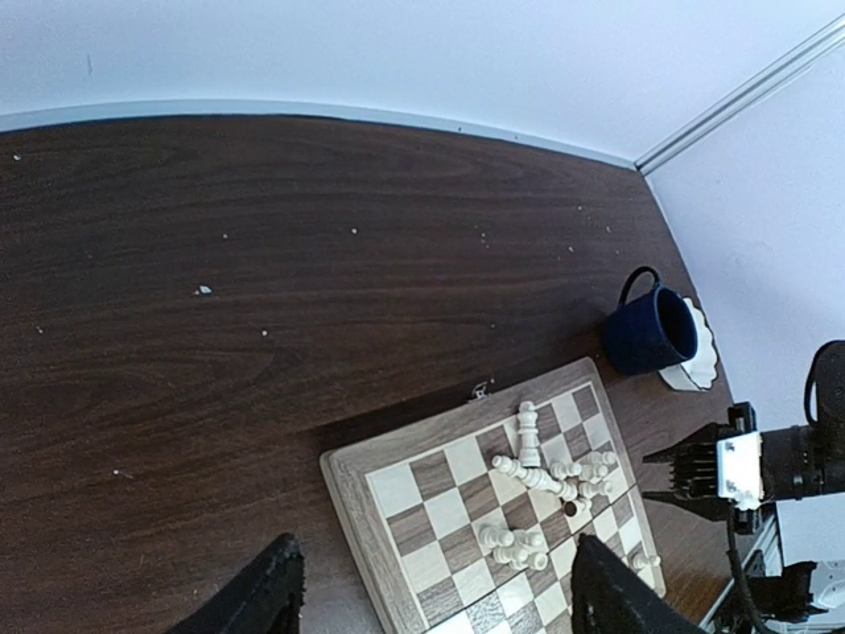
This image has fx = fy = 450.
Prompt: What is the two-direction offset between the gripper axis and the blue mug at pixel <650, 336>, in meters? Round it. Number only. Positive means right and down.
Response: +0.22, +0.10

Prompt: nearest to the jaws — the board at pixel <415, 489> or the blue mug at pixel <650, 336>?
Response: board

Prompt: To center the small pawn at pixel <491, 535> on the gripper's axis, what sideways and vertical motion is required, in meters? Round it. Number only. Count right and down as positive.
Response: +0.04, +0.18

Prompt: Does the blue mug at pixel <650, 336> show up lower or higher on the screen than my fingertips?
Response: higher

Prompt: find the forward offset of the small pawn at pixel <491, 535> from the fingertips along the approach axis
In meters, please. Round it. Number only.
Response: 0.16

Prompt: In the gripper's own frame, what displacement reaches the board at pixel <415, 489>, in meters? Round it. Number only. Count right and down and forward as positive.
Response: -0.02, +0.14, +0.16

